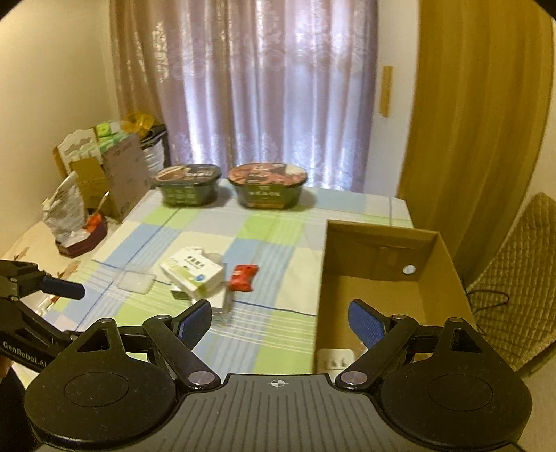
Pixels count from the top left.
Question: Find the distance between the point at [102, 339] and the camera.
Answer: 0.07 meters

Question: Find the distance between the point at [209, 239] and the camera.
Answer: 0.60 meters

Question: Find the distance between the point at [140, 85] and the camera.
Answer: 1.41 meters

